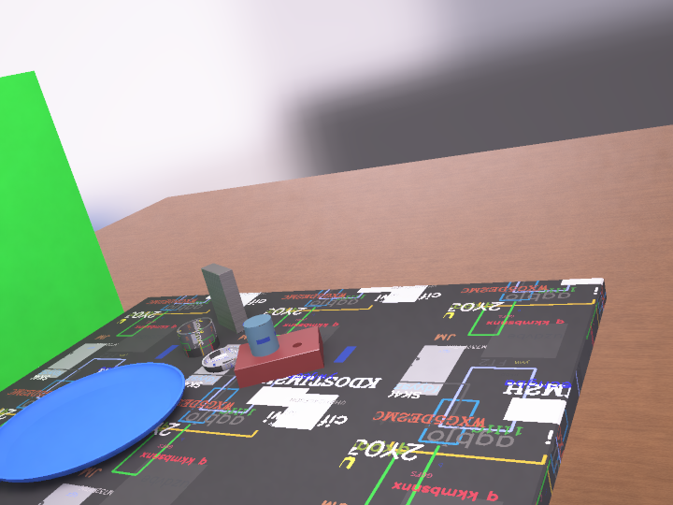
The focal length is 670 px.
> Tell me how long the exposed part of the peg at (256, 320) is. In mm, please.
38 mm
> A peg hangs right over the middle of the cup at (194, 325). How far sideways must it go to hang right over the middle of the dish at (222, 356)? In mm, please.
72 mm
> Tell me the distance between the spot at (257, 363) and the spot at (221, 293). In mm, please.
182 mm
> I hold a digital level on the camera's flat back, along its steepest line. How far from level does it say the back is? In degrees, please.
73°
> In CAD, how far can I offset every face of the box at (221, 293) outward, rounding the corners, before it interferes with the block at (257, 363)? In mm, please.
97 mm
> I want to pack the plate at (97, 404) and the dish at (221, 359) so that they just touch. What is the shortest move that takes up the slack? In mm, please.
31 mm
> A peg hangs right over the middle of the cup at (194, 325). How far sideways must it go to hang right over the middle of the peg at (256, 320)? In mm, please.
147 mm
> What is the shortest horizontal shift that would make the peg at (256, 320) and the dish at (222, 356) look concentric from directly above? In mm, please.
78 mm
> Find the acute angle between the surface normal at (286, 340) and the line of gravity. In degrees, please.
0°
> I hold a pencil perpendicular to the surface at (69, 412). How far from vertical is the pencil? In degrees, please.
0°
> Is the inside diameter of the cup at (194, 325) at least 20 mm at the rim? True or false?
true
